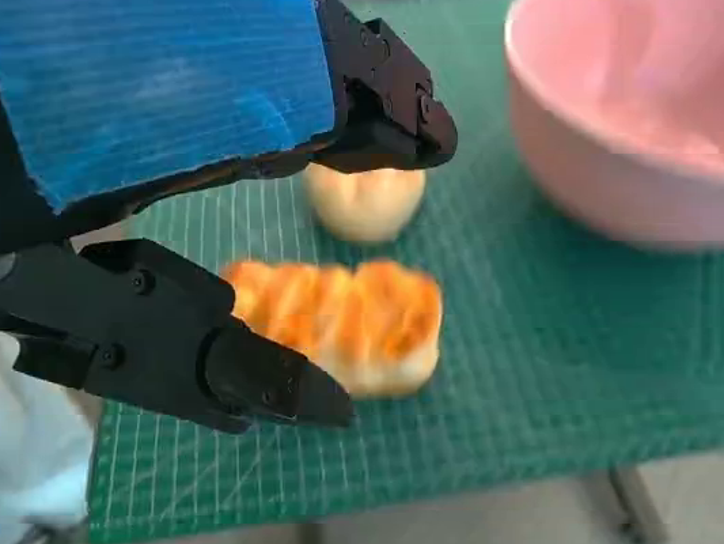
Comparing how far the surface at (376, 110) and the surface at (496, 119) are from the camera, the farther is the surface at (496, 119).
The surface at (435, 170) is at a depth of 35.0 centimeters.
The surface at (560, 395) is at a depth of 25.6 centimeters.
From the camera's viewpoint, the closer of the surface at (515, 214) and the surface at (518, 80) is the surface at (518, 80).
